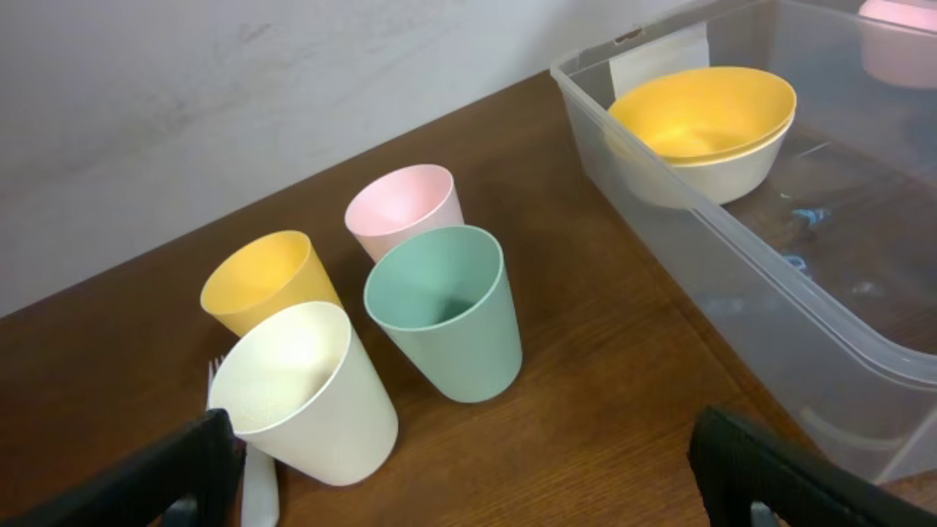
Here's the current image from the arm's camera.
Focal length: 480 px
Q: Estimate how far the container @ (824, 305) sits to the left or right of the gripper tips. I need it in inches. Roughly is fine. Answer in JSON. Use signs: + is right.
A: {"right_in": 5}
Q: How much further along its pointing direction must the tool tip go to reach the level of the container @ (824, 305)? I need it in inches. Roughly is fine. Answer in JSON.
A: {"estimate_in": 3}
